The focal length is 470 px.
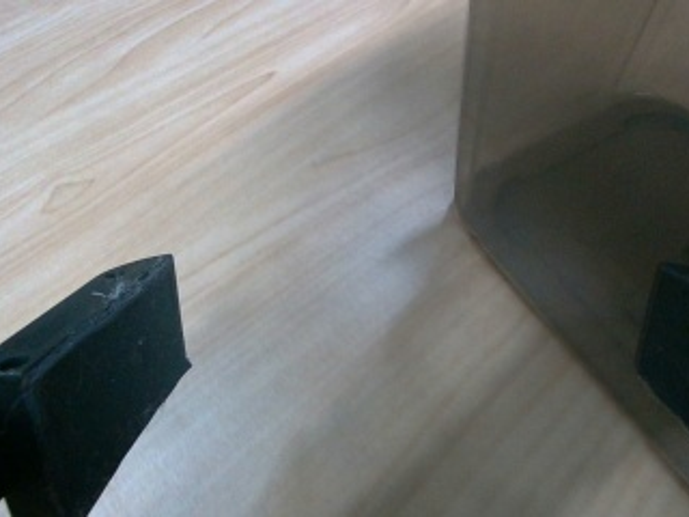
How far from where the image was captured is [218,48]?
229mm

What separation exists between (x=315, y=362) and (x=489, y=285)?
64 millimetres

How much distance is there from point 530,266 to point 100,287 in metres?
0.123

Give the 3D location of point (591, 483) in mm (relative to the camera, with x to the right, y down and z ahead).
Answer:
(67, 62, 124)

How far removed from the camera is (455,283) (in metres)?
0.157

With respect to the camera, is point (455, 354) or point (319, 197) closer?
point (455, 354)

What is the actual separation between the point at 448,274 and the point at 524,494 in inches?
2.73

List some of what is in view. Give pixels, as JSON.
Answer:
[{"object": "smoky clear wall", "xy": [599, 162]}]

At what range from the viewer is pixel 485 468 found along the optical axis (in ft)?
0.418

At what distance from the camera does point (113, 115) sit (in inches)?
8.16

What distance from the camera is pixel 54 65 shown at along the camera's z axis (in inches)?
8.93

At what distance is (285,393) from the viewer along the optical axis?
0.141m

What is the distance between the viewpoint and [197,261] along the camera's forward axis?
166mm

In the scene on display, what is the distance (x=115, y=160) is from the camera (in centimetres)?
19.3

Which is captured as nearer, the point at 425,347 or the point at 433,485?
the point at 433,485

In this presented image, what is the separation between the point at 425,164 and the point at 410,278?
0.171 ft

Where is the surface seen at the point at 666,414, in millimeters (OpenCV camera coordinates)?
(89, 43, 124)

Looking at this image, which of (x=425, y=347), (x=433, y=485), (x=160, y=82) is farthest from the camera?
(x=160, y=82)
